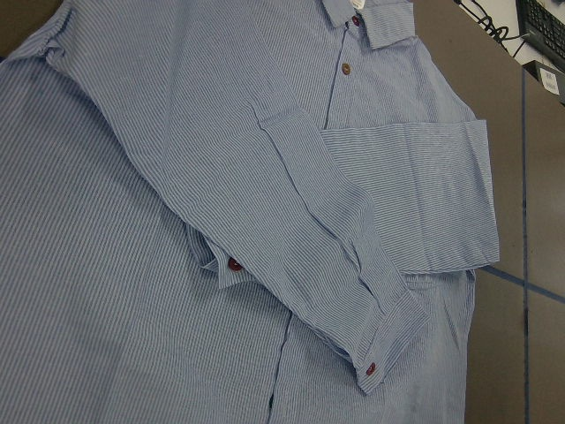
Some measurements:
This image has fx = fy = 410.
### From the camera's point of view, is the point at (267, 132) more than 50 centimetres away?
No.

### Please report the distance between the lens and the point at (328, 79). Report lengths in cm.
Depth: 44.4 centimetres.

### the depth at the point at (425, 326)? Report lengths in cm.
About 46.7 centimetres.

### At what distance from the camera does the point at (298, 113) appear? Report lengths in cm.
I'd estimate 40.8 centimetres.

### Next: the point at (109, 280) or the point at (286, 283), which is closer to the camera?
The point at (109, 280) sits closer.

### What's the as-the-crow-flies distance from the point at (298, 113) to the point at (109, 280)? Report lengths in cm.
approx 23.4 centimetres

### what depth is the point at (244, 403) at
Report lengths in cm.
Estimated at 33.0 centimetres.

